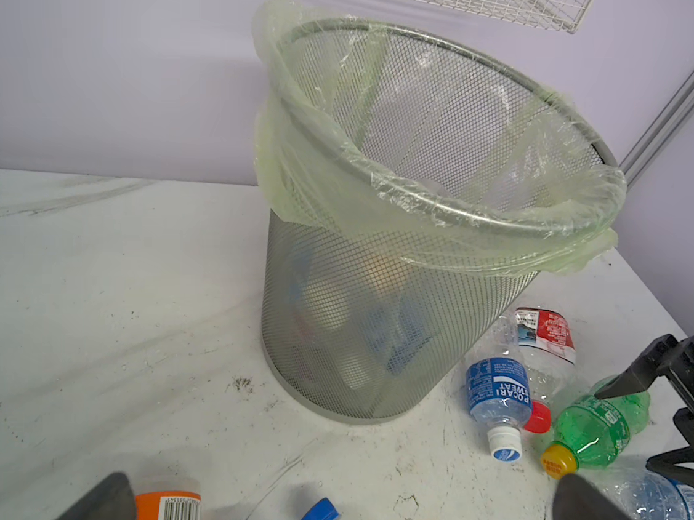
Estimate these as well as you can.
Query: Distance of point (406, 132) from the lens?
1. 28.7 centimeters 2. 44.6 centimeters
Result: 2
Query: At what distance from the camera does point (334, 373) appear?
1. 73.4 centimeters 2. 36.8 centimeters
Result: 2
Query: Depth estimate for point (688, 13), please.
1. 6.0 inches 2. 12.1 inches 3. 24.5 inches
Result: 3
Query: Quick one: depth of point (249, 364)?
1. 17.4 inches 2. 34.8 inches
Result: 1
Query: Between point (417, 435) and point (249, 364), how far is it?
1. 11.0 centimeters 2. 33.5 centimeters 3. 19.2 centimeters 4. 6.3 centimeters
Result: 3
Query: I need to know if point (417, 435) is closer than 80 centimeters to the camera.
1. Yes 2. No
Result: 1
